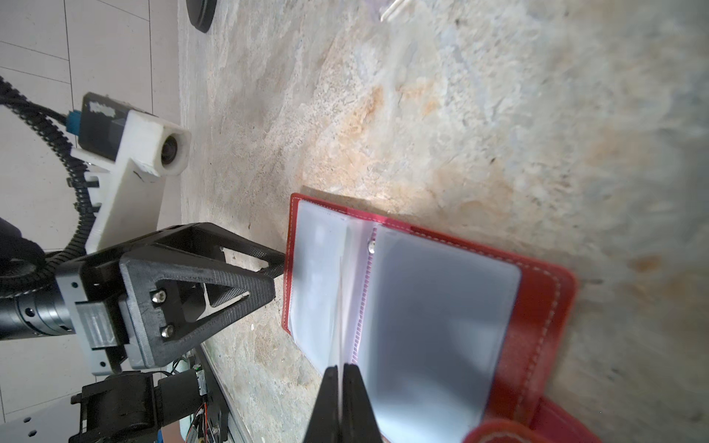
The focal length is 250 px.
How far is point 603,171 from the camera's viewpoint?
2.78 inches

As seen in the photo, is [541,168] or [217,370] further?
[217,370]

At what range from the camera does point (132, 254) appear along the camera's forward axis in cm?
14.6

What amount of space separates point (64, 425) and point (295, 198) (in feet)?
1.36

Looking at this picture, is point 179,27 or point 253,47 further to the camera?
point 179,27

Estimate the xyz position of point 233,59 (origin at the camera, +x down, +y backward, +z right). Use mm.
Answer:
(-193, -285, -125)

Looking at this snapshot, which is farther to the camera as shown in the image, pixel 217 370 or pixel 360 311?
pixel 217 370

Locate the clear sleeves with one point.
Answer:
[442, 307]

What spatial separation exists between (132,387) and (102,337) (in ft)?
0.96

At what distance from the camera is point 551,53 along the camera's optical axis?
0.256ft

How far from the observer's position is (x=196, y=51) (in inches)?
16.01

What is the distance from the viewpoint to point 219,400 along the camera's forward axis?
36.2 cm

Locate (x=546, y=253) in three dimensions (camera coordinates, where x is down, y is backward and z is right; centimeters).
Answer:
(0.4, -8.1, 6.7)

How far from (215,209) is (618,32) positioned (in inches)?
15.45

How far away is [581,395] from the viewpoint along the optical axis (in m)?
0.08

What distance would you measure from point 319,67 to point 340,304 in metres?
0.15

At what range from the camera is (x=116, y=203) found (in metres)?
0.16

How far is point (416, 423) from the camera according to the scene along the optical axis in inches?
4.53
